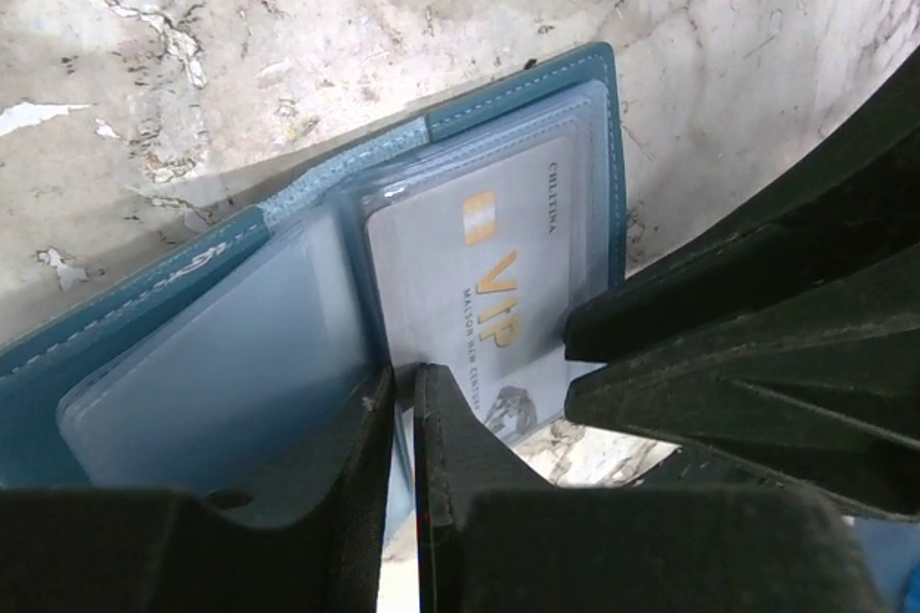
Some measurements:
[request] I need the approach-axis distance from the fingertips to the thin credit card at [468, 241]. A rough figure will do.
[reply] 2 centimetres in the pointing direction.
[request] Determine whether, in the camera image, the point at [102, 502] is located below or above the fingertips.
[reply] In the camera image, the point at [102, 502] is below the fingertips.
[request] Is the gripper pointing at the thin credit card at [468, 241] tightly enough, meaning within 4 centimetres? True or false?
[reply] true
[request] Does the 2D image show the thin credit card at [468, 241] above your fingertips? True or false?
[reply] True.
